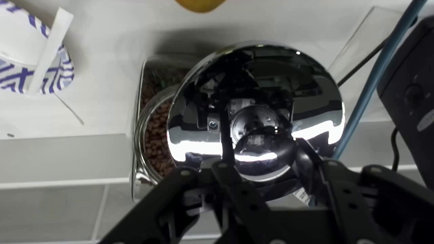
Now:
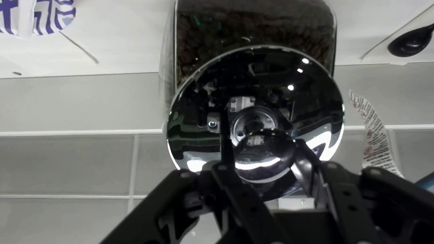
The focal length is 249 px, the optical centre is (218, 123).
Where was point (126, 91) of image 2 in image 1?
[103, 148]
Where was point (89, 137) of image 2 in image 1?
[62, 188]
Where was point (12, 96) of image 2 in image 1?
[0, 154]
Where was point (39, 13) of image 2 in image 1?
[46, 79]
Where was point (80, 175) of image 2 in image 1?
[47, 224]
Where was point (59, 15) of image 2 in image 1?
[61, 78]
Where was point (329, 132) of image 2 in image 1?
moved
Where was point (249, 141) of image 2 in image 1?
moved
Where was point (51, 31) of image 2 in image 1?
[52, 91]
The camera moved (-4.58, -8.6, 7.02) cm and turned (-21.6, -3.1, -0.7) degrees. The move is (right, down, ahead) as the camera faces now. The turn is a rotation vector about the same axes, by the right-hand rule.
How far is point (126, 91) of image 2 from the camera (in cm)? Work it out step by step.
Match in image 1: (103, 148)
Lens distortion: small
With the camera's turn undone = (103, 148) rotated by (21.6, 3.1, 0.7) degrees = (116, 51)
Parallax in y = 51 - 91 = -40 px
Pixels from centre = 51 - 123 = -72 px
Depth = (focal length * move down - pixels from centre * move ahead) / parallax = (249 * (-8.6) - (-72) * 7.02) / (-40) = (-2141.4 - (-505.44)) / (-40) = -1635.96 / (-40) = 40.9 cm
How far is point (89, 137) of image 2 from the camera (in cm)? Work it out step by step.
Match in image 1: (62, 188)
Lens distortion: small
With the camera's turn undone = (62, 188) rotated by (21.6, 3.1, 0.7) degrees = (83, 90)
Parallax in y = 90 - 137 = -47 px
Pixels from centre = 90 - 123 = -33 px
Depth = (focal length * move down - pixels from centre * move ahead) / parallax = (249 * (-8.6) - (-33) * 7.02) / (-47) = (-2141.4 - (-231.66)) / (-47) = -1909.74 / (-47) = 40.6 cm
